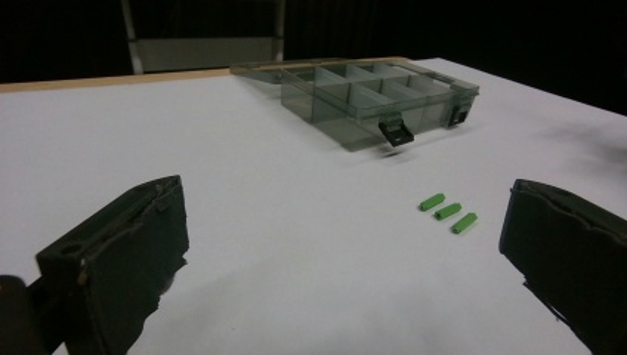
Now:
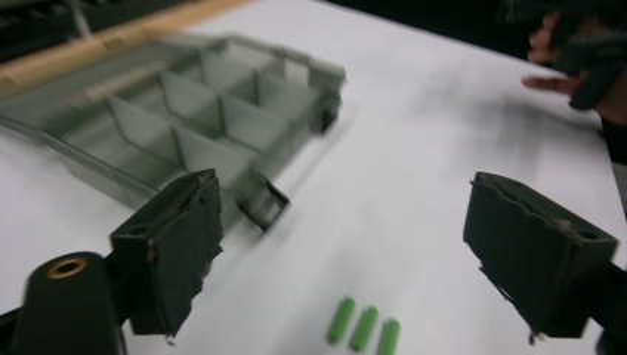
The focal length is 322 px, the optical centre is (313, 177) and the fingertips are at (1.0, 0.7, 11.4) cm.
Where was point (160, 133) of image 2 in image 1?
[341, 83]
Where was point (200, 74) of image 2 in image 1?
[371, 69]
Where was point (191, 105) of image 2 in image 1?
[362, 78]
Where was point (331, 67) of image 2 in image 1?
[468, 85]
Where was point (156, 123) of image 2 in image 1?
[340, 78]
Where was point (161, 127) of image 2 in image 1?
[343, 81]
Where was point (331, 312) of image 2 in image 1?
[426, 198]
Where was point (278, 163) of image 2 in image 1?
[412, 117]
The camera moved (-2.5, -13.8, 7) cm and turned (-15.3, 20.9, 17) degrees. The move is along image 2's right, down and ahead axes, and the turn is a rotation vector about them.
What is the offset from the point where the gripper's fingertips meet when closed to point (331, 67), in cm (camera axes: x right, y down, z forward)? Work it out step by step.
Same point in image 1: (468, 85)
Lens distortion: small
Without the rotation = (468, 85) rotated by (15.3, -20.9, -17) degrees = (305, -32)
Parallax in y = -32 - 67 = -99 px
Pixels from centre = -32 - 177 = -209 px
Depth = (focal length · move down - pixels from centre · move ahead) / parallax = (322 · (-13.8) - (-209) · 7) / (-99) = (-4443.6 - (-1463)) / (-99) = -2980.6 / (-99) = 30.1 cm
Right of the camera = (x - centre x) · depth / focal length = (331 - 313) · 30.1 / 322 = 1.7 cm
Down from the camera = (y - centre y) · depth / focal length = (67 - 177) · 30.1 / 322 = -10.3 cm
From the fingertips = (right, down, depth) - fingertips = (1.7, -10.3, 30.1) - (1.0, 0.7, 11.4) = (0.7, -11.0, 18.7) cm
Would closing now pinch that exact spot? no
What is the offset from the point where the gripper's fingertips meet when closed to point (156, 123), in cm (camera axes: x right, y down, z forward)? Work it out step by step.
Same point in image 1: (340, 78)
Lens distortion: small
Without the rotation = (340, 78) rotated by (15.3, -20.9, -17) degrees = (165, -21)
Parallax in y = -21 - 123 = -144 px
Pixels from centre = -21 - 177 = -198 px
Depth = (focal length · move down - pixels from centre · move ahead) / parallax = (322 · (-13.8) - (-198) · 7) / (-144) = (-4443.6 - (-1386)) / (-144) = -3057.6 / (-144) = 21.2 cm
Right of the camera = (x - centre x) · depth / focal length = (156 - 313) · 21.2 / 322 = -10.3 cm
Down from the camera = (y - centre y) · depth / focal length = (123 - 177) · 21.2 / 322 = -3.6 cm
From the fingertips = (right, down, depth) - fingertips = (-10.3, -3.6, 21.2) - (1.0, 0.7, 11.4) = (-11.3, -4.3, 9.8) cm
Would closing now pinch that exact spot? no
